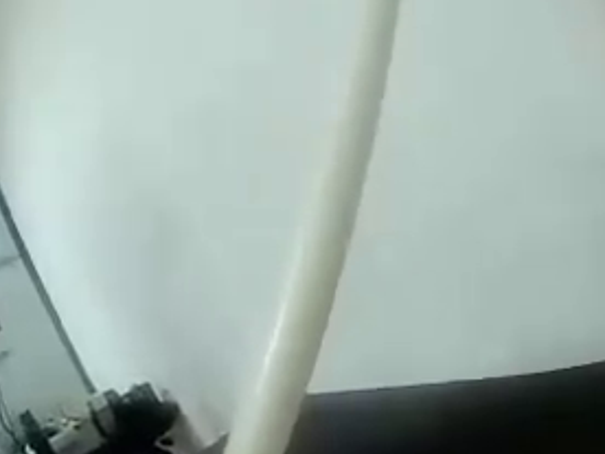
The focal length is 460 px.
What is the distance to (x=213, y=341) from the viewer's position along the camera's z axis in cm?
108.4

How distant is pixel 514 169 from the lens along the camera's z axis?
0.460 m

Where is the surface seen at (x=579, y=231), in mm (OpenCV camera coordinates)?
(291, -10, 423)

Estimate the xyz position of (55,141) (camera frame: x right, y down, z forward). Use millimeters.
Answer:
(-813, -322, 1403)

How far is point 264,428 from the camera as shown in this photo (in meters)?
0.088

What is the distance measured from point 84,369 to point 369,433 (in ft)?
7.757

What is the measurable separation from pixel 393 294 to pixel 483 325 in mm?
141

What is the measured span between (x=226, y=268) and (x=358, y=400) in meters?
0.383

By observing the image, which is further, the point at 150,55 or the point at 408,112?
the point at 150,55

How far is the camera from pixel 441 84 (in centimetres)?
48.6

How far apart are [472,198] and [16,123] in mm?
1859

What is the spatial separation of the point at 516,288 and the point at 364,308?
9.99 inches

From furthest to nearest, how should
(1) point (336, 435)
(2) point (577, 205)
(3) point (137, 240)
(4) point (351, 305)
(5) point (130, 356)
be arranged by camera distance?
(5) point (130, 356), (3) point (137, 240), (4) point (351, 305), (1) point (336, 435), (2) point (577, 205)

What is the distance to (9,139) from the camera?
1.844 meters

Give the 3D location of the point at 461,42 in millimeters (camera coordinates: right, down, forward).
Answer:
(175, -199, 450)

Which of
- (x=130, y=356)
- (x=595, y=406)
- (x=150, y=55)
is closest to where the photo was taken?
(x=595, y=406)

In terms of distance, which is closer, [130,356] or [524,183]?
[524,183]

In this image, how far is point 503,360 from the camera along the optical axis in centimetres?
53.4

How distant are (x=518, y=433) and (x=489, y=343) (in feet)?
0.539

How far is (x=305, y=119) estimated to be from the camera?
0.650 metres

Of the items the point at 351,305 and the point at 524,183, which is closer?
the point at 524,183

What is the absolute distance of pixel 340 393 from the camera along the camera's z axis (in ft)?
2.560

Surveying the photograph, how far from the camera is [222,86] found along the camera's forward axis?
747mm
